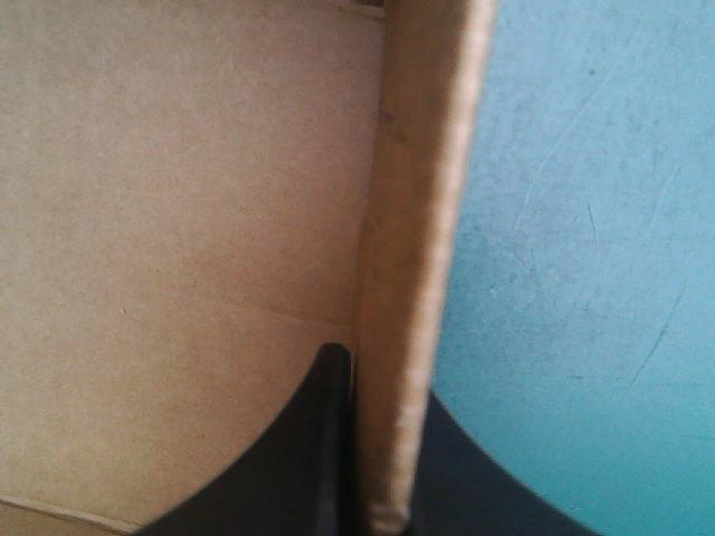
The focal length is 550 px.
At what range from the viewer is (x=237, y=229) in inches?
6.74

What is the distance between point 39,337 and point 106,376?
2.4 cm

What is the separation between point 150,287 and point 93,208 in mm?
29

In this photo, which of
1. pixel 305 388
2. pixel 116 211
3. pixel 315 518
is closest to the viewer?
pixel 315 518

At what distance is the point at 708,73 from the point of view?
19.1 cm

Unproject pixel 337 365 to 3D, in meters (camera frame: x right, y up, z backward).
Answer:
(-0.004, -0.024, -0.107)

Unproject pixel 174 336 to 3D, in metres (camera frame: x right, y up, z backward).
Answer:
(-0.058, -0.030, -0.178)

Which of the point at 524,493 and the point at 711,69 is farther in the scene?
the point at 711,69

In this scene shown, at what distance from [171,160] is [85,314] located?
57mm

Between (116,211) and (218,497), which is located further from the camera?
(116,211)

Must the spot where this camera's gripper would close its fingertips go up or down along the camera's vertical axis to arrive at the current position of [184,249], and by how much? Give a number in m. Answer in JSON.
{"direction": "up", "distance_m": 0.030}

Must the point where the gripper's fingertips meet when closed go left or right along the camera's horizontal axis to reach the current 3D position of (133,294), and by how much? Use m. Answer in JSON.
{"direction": "left", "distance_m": 0.071}

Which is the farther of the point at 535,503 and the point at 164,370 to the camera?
the point at 164,370

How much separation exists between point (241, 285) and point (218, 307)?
11mm

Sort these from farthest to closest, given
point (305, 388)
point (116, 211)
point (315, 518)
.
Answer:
point (116, 211), point (305, 388), point (315, 518)

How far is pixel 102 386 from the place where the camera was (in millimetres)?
182

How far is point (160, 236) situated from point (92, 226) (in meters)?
0.02

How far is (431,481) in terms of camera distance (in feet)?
0.23

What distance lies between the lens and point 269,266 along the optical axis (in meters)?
0.17

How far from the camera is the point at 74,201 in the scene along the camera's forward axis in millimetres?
168

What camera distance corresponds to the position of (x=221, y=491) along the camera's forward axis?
0.222 feet

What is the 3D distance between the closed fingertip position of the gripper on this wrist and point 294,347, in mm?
61

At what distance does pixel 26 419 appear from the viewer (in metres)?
0.18

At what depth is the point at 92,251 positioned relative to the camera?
6.72 inches

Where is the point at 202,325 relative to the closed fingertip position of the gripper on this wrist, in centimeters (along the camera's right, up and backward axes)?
(-5.0, 0.5, -5.5)

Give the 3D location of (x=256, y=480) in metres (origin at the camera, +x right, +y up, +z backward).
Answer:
(-0.013, -0.030, -0.070)
